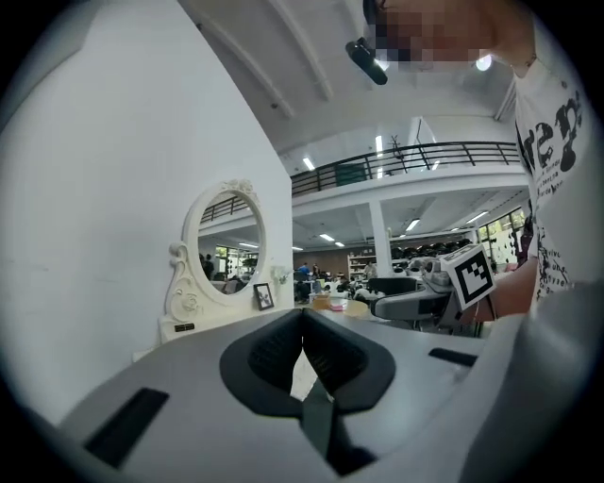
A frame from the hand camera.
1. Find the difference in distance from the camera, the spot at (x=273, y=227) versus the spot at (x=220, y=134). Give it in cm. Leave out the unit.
46.8
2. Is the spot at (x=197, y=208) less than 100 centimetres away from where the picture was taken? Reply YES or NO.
YES
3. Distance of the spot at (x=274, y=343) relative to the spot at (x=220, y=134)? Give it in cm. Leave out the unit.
106.2
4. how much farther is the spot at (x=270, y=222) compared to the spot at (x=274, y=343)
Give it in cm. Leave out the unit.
105.7
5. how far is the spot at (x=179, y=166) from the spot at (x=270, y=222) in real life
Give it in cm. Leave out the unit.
73.0
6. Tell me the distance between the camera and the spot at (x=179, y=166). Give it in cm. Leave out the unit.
50.5
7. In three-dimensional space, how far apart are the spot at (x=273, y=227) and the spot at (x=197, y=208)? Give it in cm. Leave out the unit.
64.9
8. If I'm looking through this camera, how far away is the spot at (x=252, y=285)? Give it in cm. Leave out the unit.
87.3
